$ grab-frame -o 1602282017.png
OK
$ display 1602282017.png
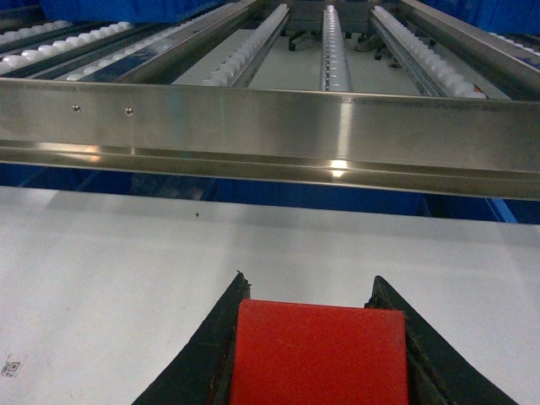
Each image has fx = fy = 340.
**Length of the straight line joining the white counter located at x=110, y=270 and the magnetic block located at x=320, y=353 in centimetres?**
37.7 centimetres.

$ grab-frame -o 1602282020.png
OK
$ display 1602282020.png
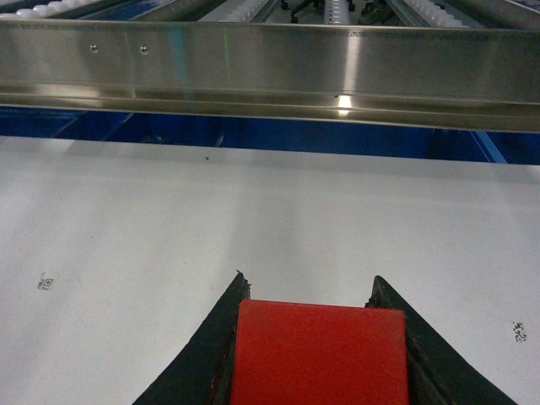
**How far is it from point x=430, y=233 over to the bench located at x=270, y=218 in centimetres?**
18.0 centimetres.

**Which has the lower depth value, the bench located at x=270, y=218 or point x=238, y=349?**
Point x=238, y=349.

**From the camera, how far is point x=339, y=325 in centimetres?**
7.0 centimetres.

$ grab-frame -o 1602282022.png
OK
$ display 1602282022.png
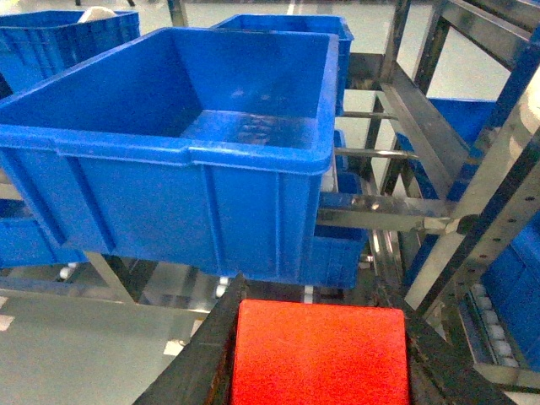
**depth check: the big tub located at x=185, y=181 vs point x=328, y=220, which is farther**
Point x=328, y=220.

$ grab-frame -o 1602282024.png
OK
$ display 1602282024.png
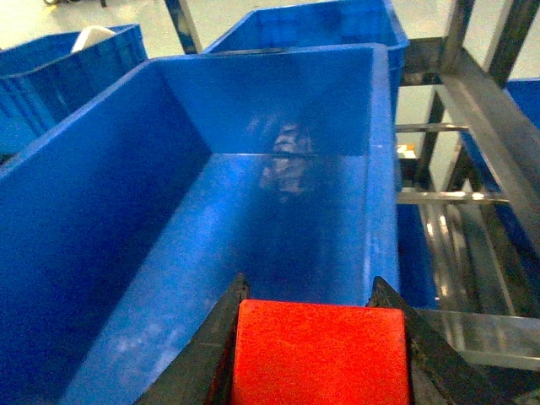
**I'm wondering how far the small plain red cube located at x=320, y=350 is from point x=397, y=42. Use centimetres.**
53.6 centimetres.

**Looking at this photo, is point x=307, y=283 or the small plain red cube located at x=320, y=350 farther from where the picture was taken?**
Point x=307, y=283.

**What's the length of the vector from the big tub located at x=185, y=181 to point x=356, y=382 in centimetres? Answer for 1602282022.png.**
26.2 centimetres.

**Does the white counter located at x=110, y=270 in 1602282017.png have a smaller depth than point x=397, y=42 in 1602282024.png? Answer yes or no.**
Yes.

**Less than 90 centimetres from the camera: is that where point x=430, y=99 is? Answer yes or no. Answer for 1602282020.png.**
Yes.

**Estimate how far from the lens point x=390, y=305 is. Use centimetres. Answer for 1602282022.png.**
7.9 centimetres.

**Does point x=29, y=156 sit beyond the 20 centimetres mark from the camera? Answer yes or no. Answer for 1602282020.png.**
Yes.

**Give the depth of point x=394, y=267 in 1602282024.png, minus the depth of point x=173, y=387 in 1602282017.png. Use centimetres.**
12.0 centimetres.

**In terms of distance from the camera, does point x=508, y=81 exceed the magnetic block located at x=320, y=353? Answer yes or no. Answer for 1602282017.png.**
Yes.

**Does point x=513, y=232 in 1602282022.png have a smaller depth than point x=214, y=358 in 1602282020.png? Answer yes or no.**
No.

